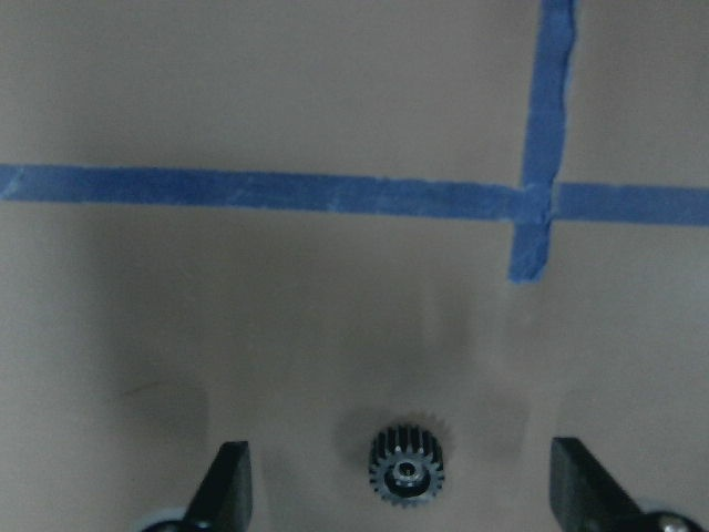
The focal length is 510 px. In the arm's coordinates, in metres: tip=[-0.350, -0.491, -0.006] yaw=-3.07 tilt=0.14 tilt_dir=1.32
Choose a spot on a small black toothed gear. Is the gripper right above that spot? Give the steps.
Small black toothed gear: at (407, 476)
Going straight down, the gripper lands at: (397, 452)
Offset right in the image: about 0.003 m
Offset up in the image: about -0.002 m
Image right, in the arm's axes = (cos(yaw), sin(yaw)) = (cos(-3.07), sin(-3.07)) = (-0.997, -0.072)
Image up, in the arm's axes = (-sin(yaw), cos(yaw)) = (0.072, -0.997)
Move = offset right * image right + offset up * image up = 0.003 * (-0.997, -0.072) + (-0.002) * (0.072, -0.997) = (-0.003, 0.002) m
New position = tip + move = (-0.350, -0.491) + (-0.003, 0.002) = (-0.353, -0.489) m
Distance to move = sqrt((-0.003)^2 + 0.002^2) = 0.004 m
Lined up (within 0.02 m)? 0.004 < 0.02, so yes
